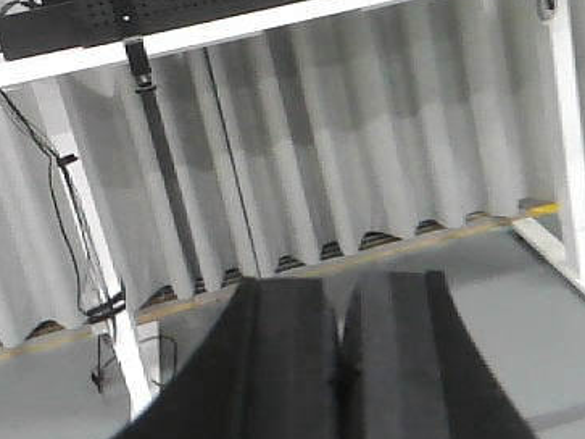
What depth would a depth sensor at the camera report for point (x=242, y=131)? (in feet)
6.7

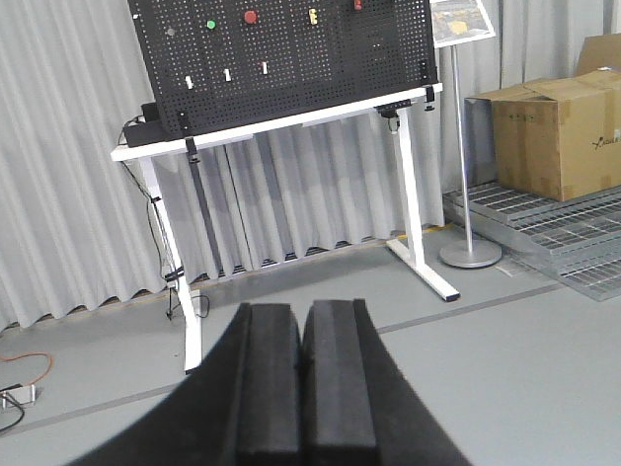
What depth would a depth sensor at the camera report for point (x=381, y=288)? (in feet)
7.1

